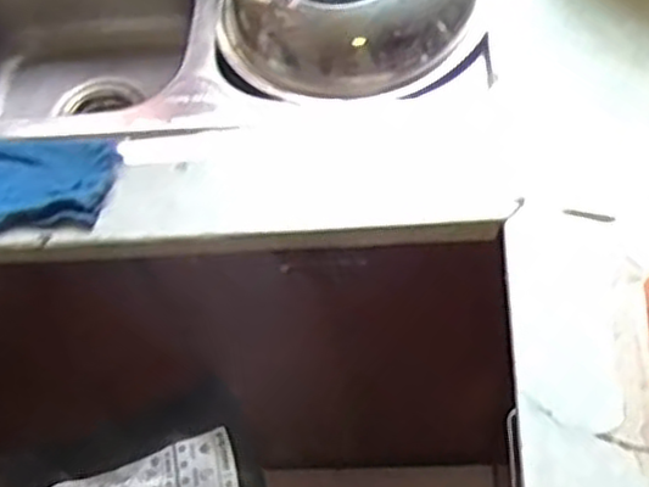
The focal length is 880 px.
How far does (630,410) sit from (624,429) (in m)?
0.016

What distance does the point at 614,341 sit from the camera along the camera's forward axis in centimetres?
69.8

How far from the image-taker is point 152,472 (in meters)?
0.479

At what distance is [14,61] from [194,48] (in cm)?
29.8

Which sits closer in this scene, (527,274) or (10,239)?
(527,274)

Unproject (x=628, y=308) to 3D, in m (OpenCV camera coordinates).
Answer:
(0.253, 0.054, 0.710)

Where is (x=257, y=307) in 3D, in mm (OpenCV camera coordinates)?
(-95, 92, 1258)

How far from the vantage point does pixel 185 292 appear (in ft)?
4.029

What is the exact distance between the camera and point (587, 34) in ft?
2.950

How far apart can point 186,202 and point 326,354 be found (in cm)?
53.7

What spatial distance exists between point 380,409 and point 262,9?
0.660 m

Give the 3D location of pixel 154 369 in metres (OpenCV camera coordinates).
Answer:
(-0.252, 0.188, 1.316)

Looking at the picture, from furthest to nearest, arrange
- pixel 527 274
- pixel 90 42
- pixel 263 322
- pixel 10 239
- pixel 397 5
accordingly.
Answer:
pixel 263 322 > pixel 90 42 > pixel 397 5 > pixel 10 239 > pixel 527 274

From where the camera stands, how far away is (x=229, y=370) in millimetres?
1338

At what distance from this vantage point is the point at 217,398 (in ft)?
4.504

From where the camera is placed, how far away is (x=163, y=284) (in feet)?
3.984

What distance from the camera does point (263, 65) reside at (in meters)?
0.964

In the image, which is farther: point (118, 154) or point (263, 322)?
point (263, 322)

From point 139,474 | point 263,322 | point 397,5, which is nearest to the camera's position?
point 139,474

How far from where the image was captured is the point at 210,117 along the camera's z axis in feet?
2.970

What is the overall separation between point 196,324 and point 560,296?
668mm

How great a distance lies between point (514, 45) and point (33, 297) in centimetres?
68.0

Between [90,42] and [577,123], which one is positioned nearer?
[577,123]
